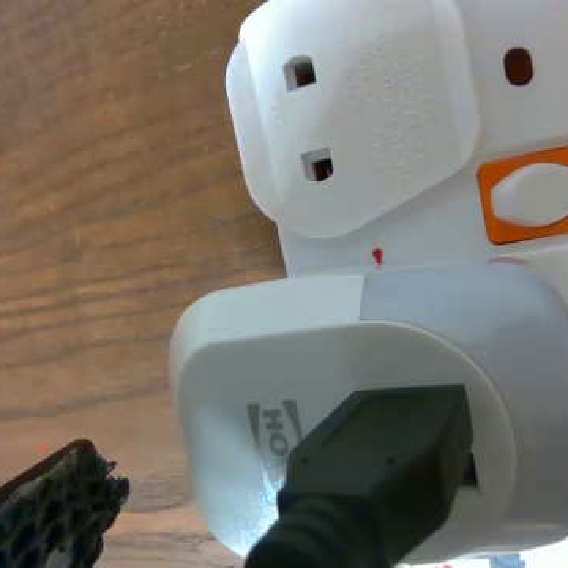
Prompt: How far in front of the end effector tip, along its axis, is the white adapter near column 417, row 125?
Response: 25 millimetres

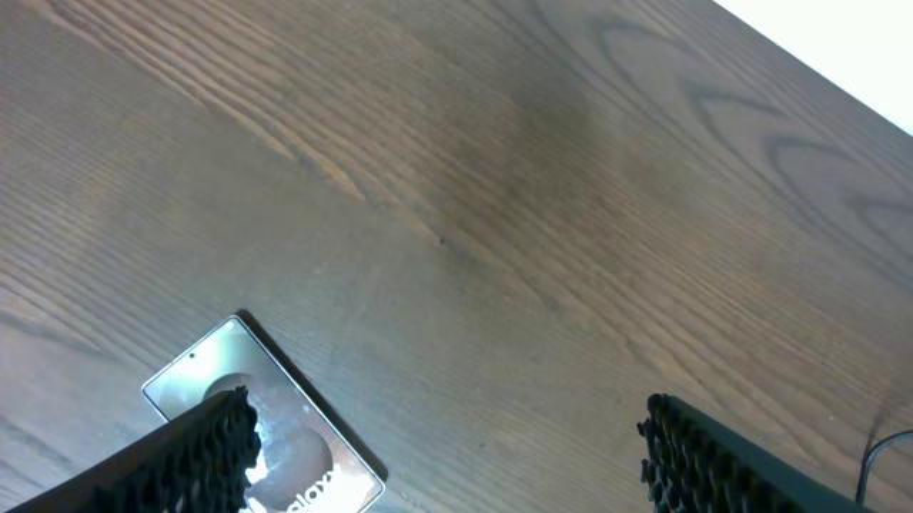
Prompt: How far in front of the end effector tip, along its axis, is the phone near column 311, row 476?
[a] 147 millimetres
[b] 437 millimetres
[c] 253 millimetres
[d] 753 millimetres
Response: [a]

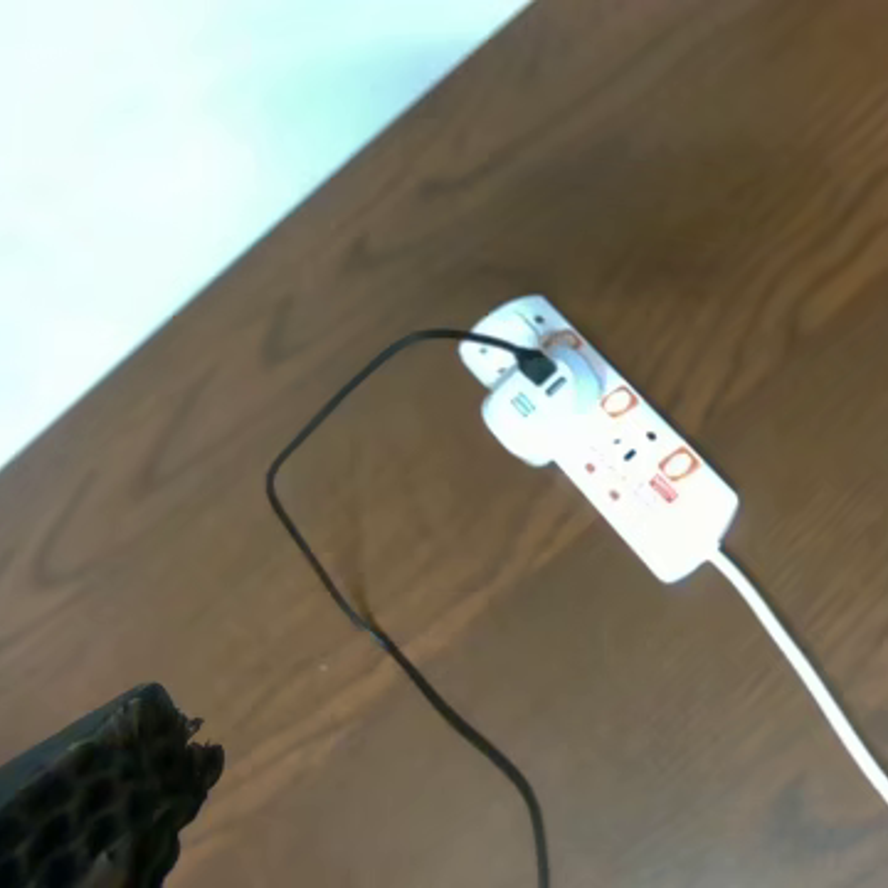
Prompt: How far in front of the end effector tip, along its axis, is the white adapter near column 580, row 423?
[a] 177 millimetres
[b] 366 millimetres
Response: [b]

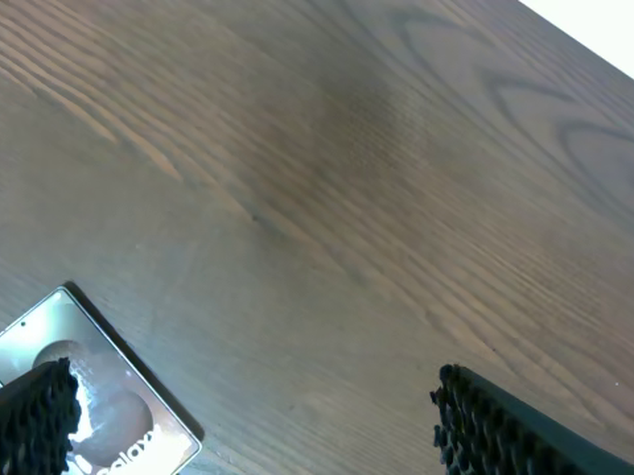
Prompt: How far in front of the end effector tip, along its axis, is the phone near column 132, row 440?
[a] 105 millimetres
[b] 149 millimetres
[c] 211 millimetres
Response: [b]

